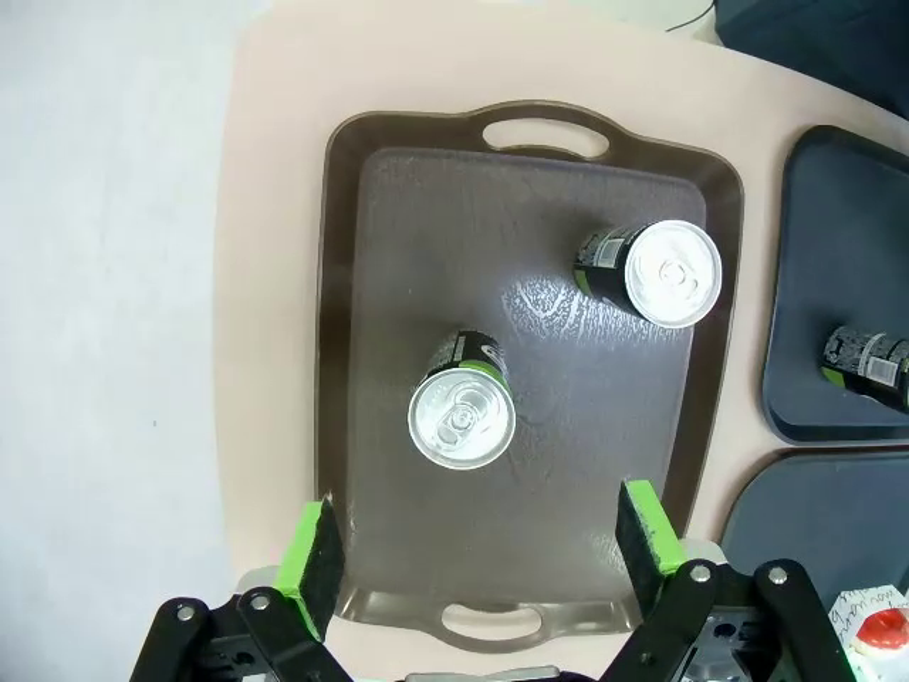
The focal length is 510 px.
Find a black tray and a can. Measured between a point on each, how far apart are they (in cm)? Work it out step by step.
Black tray: pixel (844, 230), depth: about 33.3 cm
Can: pixel (462, 405), depth: about 24.3 cm
Offset across the image: about 34.2 cm
Depth offset = 33.3 - 24.3 = 9.0 cm
Distance = sqrt(offset across the image^2 + depth offset^2) = sqrt(34.2^2 + 9.0^2) = 35.4 cm
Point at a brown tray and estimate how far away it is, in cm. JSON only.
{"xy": [449, 230], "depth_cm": 33.5}
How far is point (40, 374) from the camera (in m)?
0.364
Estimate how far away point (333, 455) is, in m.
0.362
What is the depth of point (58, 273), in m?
0.342
